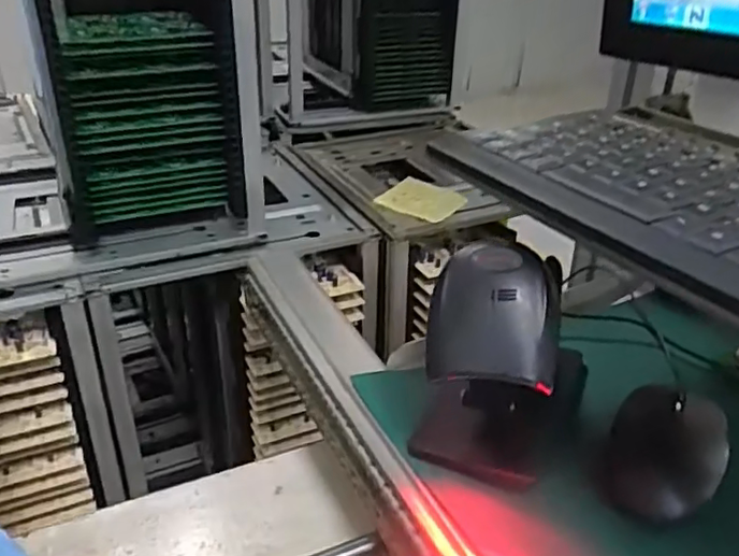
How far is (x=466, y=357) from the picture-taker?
0.344 metres

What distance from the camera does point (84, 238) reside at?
0.710m

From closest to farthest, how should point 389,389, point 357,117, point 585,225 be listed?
1. point 585,225
2. point 389,389
3. point 357,117

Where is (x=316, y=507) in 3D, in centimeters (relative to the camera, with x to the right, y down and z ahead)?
(-4.1, 17.5, 51.1)

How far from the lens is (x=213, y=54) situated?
0.650 m

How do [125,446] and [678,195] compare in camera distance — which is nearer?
[678,195]

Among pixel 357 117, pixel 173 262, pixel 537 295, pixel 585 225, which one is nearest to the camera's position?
pixel 585 225

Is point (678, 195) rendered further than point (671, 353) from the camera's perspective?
No

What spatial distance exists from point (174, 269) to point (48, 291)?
121 mm

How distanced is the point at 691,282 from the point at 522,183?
4.54 inches

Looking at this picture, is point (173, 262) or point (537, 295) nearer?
point (537, 295)

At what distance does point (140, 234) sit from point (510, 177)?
485 mm

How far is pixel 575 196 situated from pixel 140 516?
393mm

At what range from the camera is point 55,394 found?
26.37 inches

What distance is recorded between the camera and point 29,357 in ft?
2.085

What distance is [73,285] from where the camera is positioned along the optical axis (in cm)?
65.5

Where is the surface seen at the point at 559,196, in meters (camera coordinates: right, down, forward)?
(0.096, -0.041, 0.339)

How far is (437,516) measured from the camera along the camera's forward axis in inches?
14.66

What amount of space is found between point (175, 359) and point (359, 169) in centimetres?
76.4

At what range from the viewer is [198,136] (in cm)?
68.9

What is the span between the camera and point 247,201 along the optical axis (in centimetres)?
72.7

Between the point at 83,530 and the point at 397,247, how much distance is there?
17.27 inches

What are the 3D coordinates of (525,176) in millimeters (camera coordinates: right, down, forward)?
(84, -54, 359)
